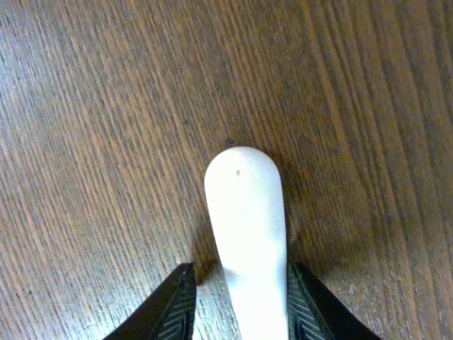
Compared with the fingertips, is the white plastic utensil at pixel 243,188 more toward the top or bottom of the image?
top

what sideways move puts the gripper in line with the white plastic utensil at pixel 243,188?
right: 0.1 cm

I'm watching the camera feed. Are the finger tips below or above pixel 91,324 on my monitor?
above

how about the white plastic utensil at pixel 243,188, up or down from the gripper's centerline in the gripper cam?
up

